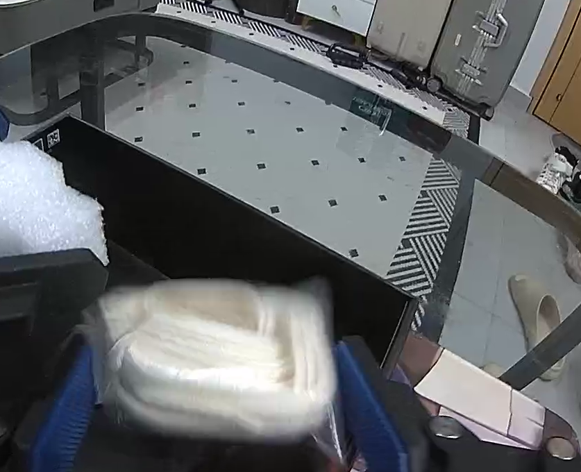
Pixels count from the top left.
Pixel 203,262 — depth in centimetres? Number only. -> 18.9
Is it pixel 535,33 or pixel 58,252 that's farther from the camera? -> pixel 535,33
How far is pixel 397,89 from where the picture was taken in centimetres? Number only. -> 161.3
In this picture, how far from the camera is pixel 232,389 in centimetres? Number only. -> 9.9
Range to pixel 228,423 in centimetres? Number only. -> 9.8
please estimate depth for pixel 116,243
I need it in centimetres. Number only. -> 21.3
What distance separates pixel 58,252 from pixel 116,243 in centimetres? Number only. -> 13.0
